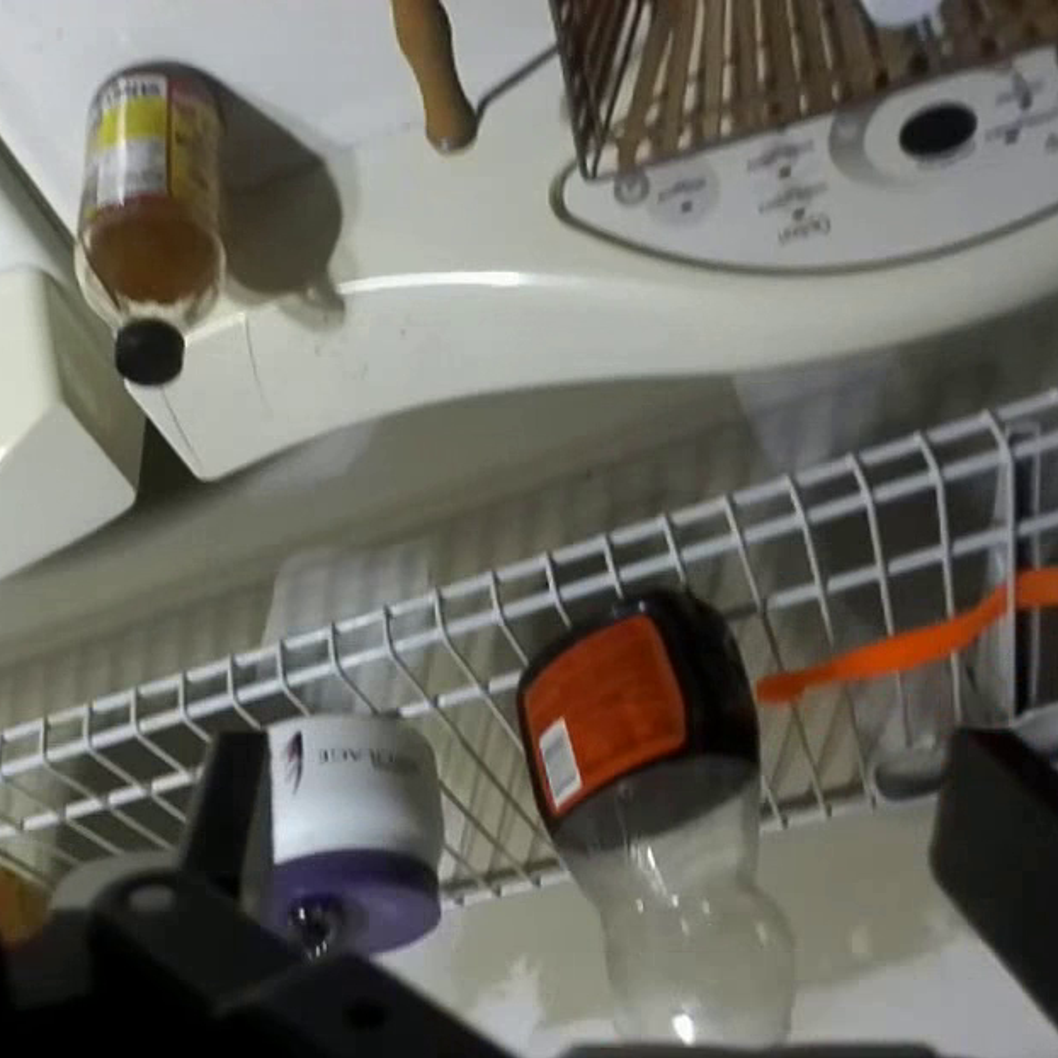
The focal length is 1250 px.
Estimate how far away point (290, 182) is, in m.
0.686
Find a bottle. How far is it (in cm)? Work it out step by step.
Pixel: (145, 235)
Edge pixels: (150, 65), (150, 385)
Size in the image = 385 - 65 = 320 px
Physical size: about 15.9 cm
Depth = focal length * physical size / size in the image = 1250 * 15.9 / 320 = 62.1 cm
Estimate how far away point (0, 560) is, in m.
0.773
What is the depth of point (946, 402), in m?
0.748
